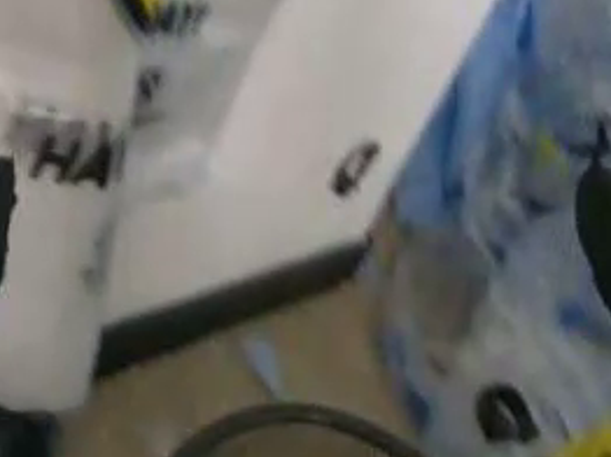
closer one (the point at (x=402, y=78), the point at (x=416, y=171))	point at (x=402, y=78)
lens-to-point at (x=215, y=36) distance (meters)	0.449
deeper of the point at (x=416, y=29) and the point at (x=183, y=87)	point at (x=416, y=29)
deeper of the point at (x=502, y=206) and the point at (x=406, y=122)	point at (x=502, y=206)
